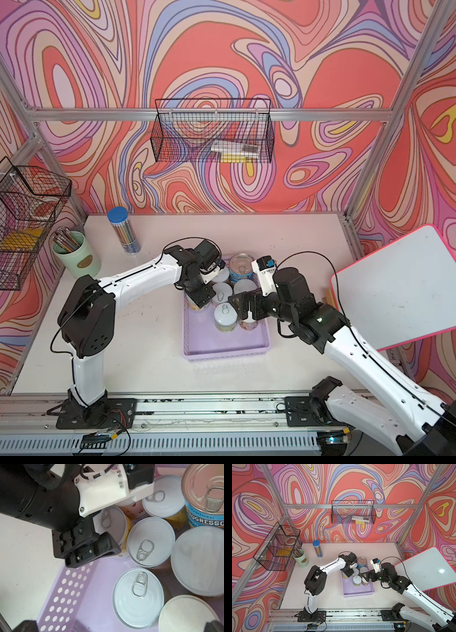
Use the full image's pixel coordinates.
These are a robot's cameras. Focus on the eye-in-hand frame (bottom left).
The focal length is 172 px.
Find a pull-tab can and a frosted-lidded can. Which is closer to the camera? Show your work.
Pull-tab can: pixel (137, 597), depth ≈ 24.1 cm
Frosted-lidded can: pixel (208, 560), depth ≈ 19.5 cm
Comparison: 19.5 < 24.1
Answer: frosted-lidded can
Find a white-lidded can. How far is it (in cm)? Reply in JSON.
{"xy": [187, 630], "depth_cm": 19.0}
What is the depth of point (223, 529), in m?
0.207
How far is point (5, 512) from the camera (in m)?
0.162
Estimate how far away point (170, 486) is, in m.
0.286
